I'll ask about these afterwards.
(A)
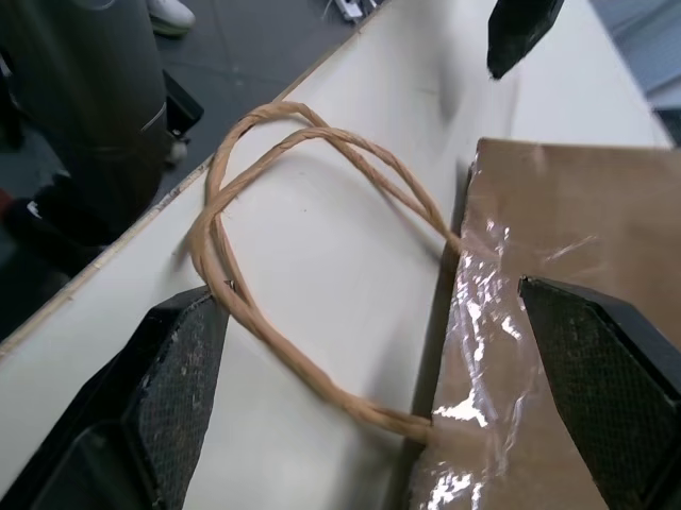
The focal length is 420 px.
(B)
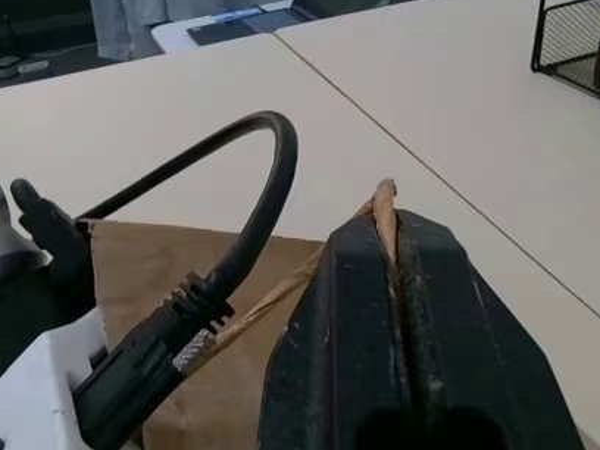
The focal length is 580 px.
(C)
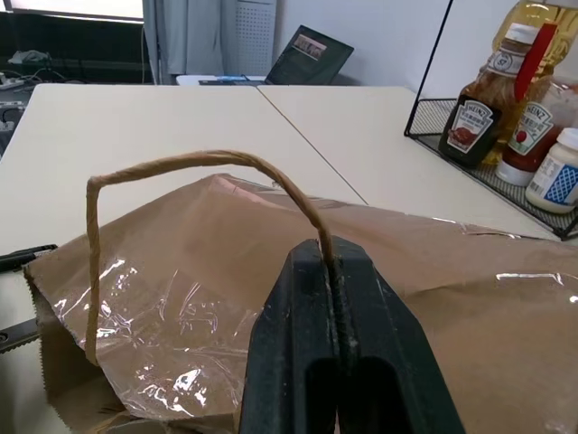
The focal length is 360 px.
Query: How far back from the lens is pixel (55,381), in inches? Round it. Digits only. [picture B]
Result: 5
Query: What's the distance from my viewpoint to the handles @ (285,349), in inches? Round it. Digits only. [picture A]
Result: 4
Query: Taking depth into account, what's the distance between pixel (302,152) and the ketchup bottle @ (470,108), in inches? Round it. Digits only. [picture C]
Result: 10
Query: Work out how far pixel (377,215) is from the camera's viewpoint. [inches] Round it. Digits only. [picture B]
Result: 4
